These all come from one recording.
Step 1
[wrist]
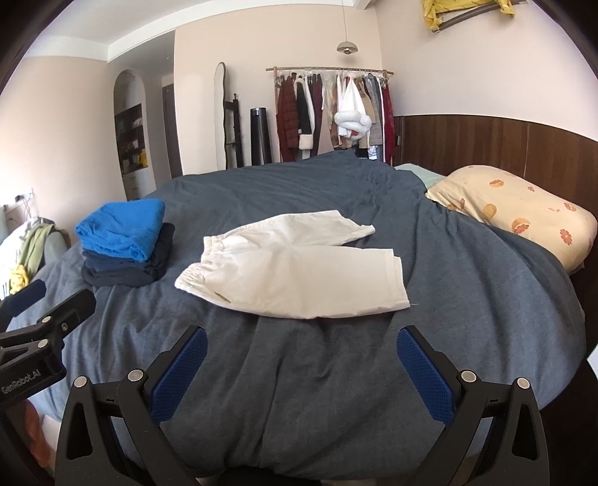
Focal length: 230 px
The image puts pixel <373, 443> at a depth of 15.5 cm.
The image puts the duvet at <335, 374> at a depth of 22.5 cm.
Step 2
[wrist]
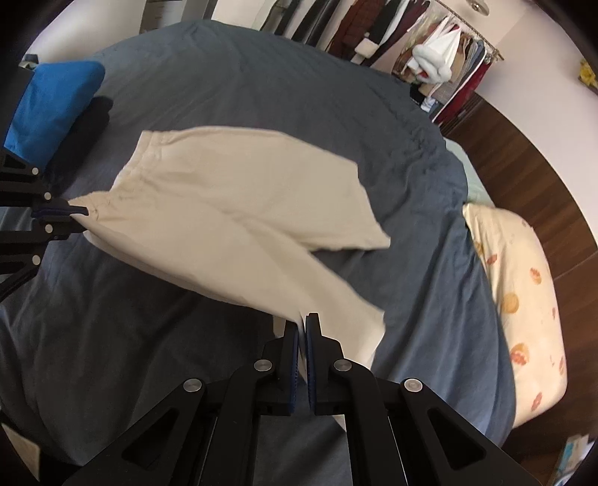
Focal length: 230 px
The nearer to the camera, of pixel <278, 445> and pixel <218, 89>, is pixel <278, 445>.
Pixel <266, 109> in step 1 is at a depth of 170.7 cm.
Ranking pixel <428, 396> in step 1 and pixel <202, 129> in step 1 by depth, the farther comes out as pixel <202, 129> in step 1.
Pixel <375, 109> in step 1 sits 139.8 cm from the camera.
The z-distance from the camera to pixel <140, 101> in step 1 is 223.9 cm.
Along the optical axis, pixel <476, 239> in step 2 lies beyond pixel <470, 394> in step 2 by 25.6 cm.
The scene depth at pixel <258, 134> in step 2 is 32.8 cm.
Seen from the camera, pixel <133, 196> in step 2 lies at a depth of 20.3 cm.
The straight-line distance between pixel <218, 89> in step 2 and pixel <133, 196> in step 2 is 34.9 cm.
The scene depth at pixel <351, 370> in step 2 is 7.1 cm.
